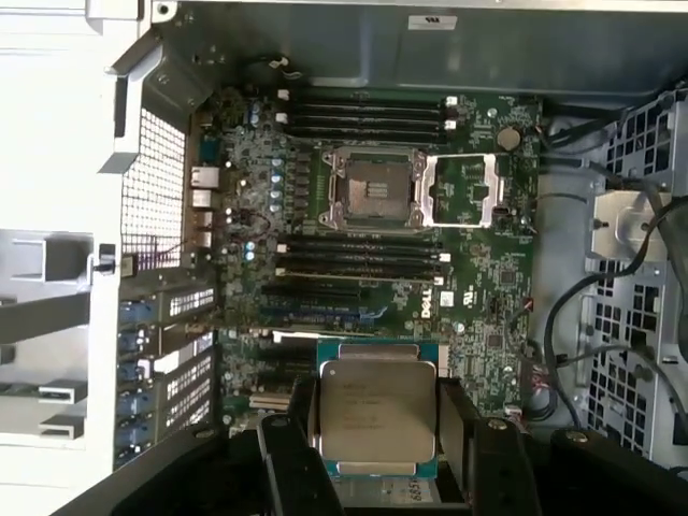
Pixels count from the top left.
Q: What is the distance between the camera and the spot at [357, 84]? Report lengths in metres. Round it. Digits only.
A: 0.38
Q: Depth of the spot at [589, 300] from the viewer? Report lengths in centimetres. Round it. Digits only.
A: 40
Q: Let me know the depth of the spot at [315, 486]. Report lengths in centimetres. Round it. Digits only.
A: 8
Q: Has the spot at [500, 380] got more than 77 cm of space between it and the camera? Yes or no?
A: No
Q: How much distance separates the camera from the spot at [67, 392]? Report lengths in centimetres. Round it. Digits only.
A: 40
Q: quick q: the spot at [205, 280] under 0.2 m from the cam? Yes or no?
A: No
